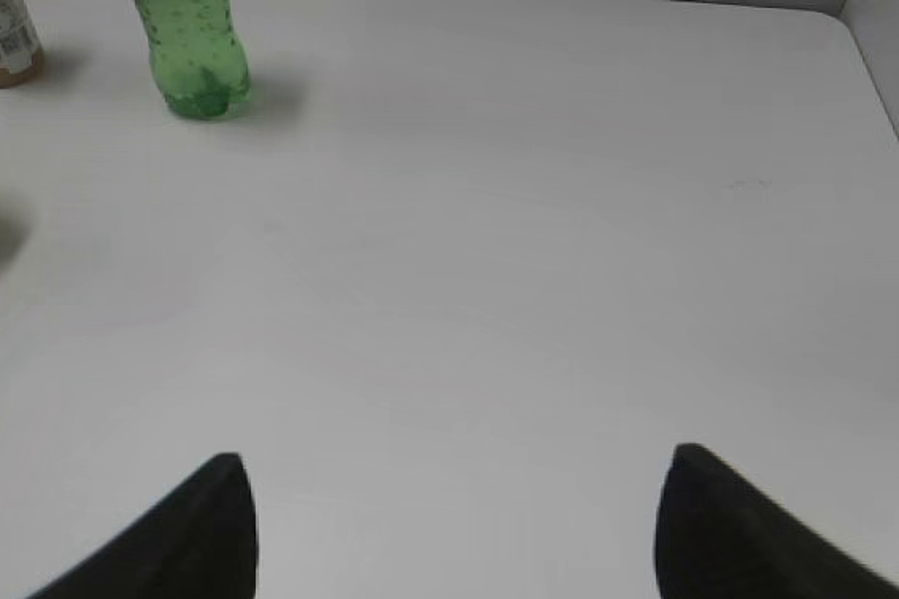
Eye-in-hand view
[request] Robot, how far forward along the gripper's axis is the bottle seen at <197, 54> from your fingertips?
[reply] 41.5 centimetres
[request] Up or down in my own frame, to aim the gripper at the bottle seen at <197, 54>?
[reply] Up
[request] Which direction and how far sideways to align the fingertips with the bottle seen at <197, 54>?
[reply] Left 15.3 centimetres
